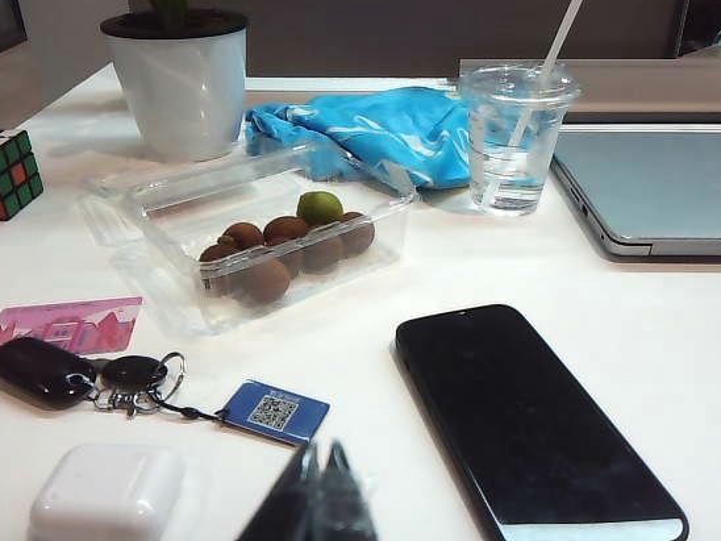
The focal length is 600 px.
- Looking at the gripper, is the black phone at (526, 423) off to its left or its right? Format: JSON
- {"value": "right"}
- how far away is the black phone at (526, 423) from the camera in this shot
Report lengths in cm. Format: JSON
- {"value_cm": 29.3}
